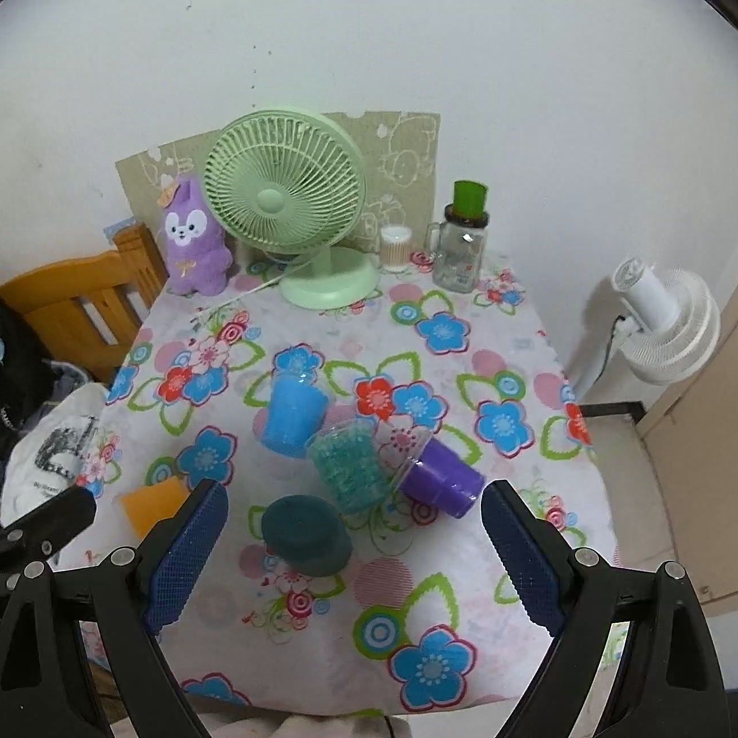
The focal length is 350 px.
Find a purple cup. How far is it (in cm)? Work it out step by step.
Position in the image: (434, 477)
Edge pixels: (423, 503), (459, 457)
Apparent size = √((459 − 423)² + (503 − 457)²) = 58 px
Actual size ≈ 5.5 cm
Distance = focal length × actual size / apparent size = 350 × 5.5 / 58 = 33.2 cm
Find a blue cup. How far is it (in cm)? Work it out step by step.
Position in the image: (298, 406)
Edge pixels: (267, 410), (321, 422)
Apparent size = √((321 − 267)² + (422 − 410)²) = 55 px
Actual size ≈ 6.1 cm
Distance = focal length × actual size / apparent size = 350 × 6.1 / 55 = 38.8 cm
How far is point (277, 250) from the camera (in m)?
0.464
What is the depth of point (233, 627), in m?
0.281
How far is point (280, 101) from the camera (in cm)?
41.6
